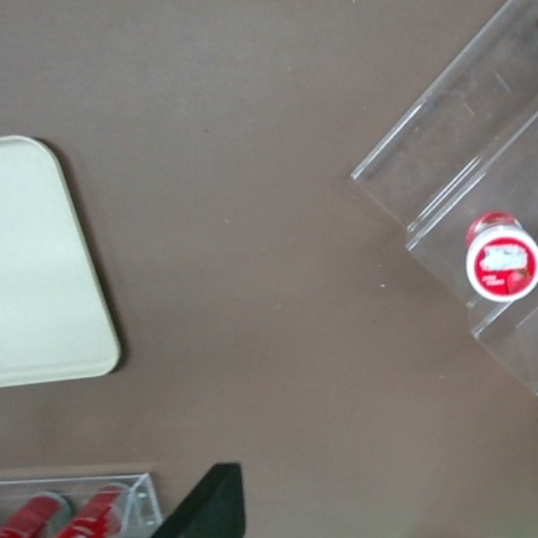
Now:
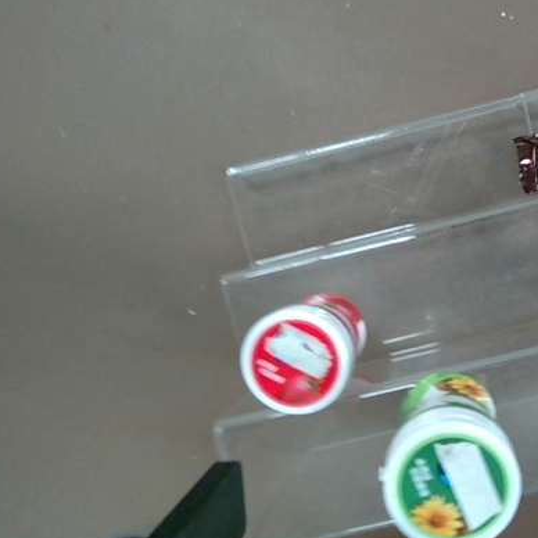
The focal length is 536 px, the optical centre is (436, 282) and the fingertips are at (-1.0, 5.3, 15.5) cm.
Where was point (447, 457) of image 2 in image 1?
out of view
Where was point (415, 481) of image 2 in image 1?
out of view
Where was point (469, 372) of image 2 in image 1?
out of view
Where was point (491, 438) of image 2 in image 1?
out of view
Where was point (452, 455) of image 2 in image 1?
out of view
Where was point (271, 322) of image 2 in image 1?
[475, 251]
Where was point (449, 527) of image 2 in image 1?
out of view
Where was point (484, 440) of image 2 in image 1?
out of view
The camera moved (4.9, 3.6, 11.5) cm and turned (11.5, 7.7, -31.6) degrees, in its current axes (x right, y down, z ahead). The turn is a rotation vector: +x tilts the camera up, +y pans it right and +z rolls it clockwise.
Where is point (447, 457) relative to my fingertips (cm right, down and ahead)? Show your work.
In image 1: out of view, so can't triangulate
Depth ≈ 20.9 cm
Right of the camera = (x - centre x) × depth / focal length = (447 - 436) × 20.9 / 536 = 0.4 cm
Down from the camera = (y - centre y) × depth / focal length = (457 - 282) × 20.9 / 536 = 6.8 cm
Offset = (right, down, depth) - fingertips = (0.4, 6.8, 20.9) - (-1.0, 5.3, 15.5) = (1.4, 1.5, 5.4) cm
If I closed now, would that point be between the fingertips? no
